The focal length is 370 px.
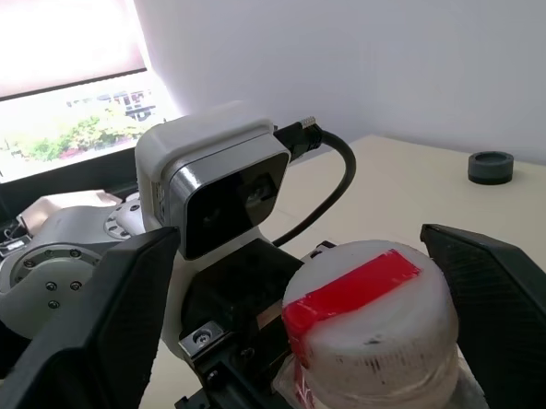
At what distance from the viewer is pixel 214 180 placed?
0.11 metres

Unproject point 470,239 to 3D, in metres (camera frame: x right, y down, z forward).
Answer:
(0.042, 0.007, 0.077)

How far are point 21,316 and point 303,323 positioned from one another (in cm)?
17.9

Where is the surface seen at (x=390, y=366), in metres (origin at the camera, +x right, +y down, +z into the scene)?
(0.024, 0.033, 0.074)

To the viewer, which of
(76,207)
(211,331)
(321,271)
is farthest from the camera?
(76,207)

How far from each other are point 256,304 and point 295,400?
0.04 m

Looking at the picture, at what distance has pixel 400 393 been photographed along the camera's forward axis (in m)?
0.08

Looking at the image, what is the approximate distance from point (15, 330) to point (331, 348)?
193 millimetres

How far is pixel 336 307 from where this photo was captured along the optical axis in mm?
81

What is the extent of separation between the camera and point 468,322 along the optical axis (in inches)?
3.02

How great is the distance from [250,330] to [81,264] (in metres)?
0.11

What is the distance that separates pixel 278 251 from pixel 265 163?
0.171 feet

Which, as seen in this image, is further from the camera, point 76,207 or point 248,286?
point 76,207

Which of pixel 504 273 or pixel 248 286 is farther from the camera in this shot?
pixel 248 286

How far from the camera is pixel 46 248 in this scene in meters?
0.19

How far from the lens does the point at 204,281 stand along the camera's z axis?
0.14 m

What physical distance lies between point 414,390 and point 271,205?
8.3cm

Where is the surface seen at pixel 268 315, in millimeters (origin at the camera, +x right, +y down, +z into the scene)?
(-2, 41, 134)

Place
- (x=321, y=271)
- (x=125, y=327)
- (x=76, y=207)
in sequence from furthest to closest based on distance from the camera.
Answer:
1. (x=76, y=207)
2. (x=321, y=271)
3. (x=125, y=327)

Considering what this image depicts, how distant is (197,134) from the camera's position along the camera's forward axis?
0.11m

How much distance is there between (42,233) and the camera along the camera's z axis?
0.20 metres

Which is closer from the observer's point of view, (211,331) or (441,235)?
(441,235)

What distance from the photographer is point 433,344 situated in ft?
0.25
